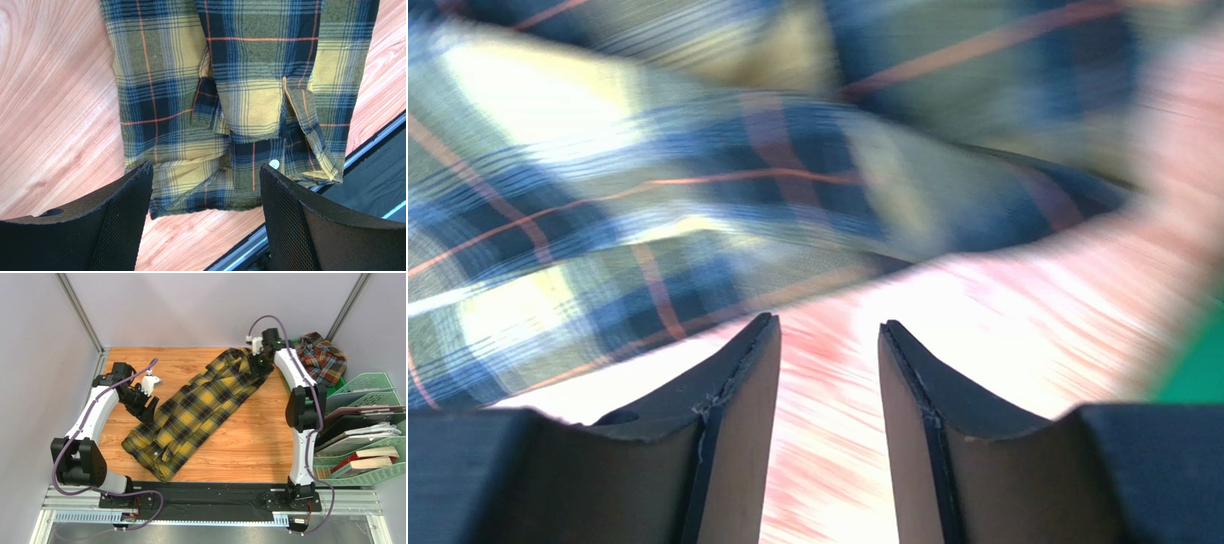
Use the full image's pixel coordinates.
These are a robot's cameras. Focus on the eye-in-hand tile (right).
Q: How far back from the lens is the blurred shirt near (637, 170)? In mm, please.
A: 198 millimeters from the camera.
Q: Relative to where the hand is now, is the blurred shirt near (637, 170) left or right?
A: From what I can see, left.
